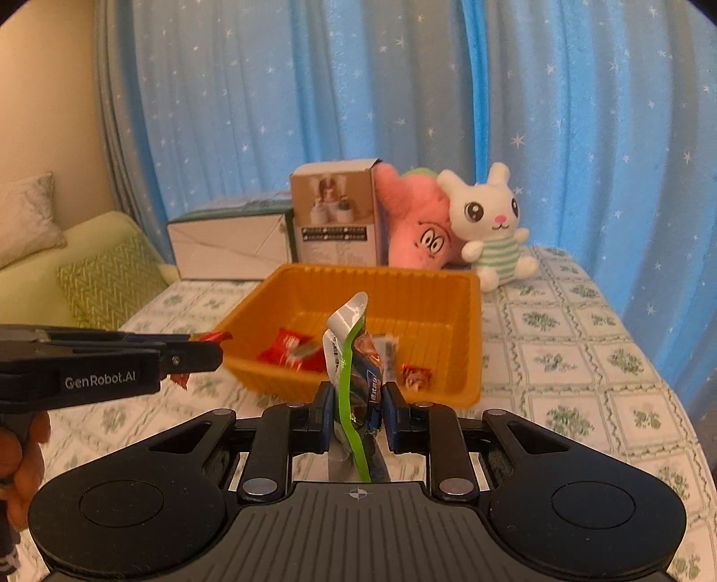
[INFO] farther of the spot at (399, 437) and the spot at (492, 269): The spot at (492, 269).
[INFO] distance from camera to the spot at (598, 437): 25 cm.
[INFO] measured distance the spot at (127, 289) to the spot at (598, 437): 136 cm.
[INFO] Euclidean the spot at (399, 437)–the spot at (521, 83): 67 cm.
